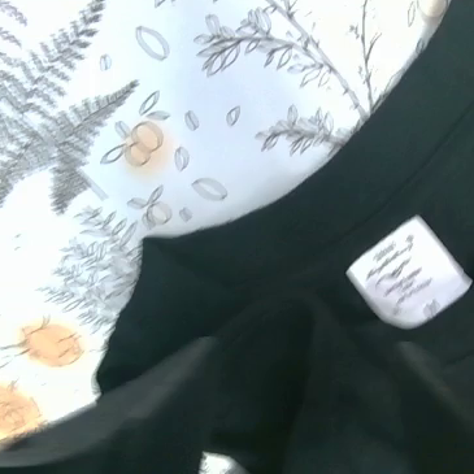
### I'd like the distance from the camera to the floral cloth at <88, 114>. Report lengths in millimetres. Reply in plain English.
The distance between the lens and the floral cloth at <88, 114> is 153 millimetres.

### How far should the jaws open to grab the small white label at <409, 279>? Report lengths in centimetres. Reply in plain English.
Width-wise, the small white label at <409, 279> comes in at 3.3 centimetres.

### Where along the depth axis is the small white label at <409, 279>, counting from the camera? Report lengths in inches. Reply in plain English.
The range from the camera to the small white label at <409, 279> is 7.0 inches.

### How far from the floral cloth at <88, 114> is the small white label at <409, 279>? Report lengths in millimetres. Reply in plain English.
Measured point to point, the small white label at <409, 279> and the floral cloth at <88, 114> are 116 millimetres apart.

